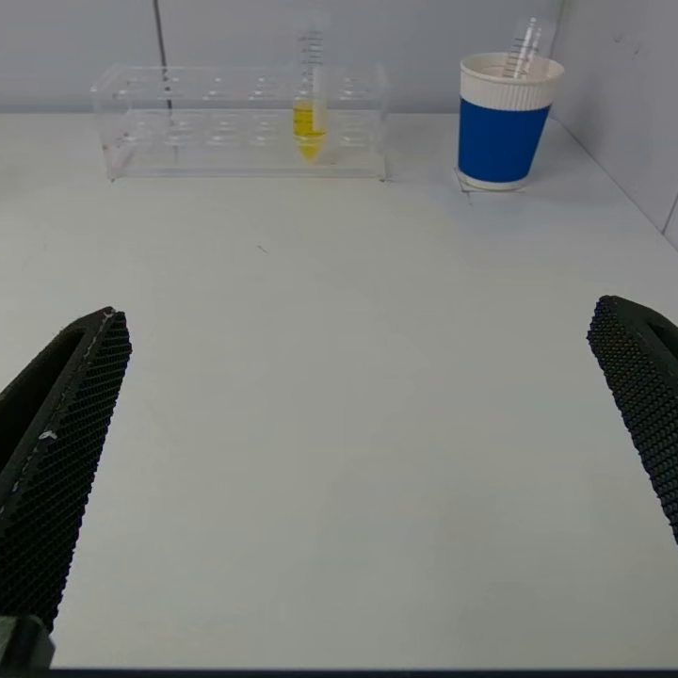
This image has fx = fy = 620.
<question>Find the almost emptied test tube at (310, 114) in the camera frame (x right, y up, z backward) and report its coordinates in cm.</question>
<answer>(-0.2, 18.8, -49.6)</answer>
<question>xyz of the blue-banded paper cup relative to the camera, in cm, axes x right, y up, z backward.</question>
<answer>(14.3, 17.9, -45.1)</answer>
